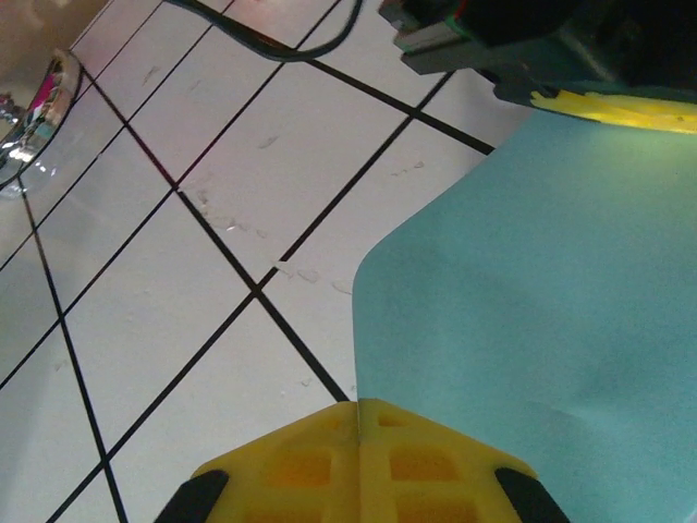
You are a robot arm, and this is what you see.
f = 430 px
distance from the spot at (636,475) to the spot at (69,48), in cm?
roughly 56.8 cm
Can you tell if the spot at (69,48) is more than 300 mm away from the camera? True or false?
true
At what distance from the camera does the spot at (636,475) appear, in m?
roughly 0.098 m
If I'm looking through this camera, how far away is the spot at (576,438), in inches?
roughly 4.2 in
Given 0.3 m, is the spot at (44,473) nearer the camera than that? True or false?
true
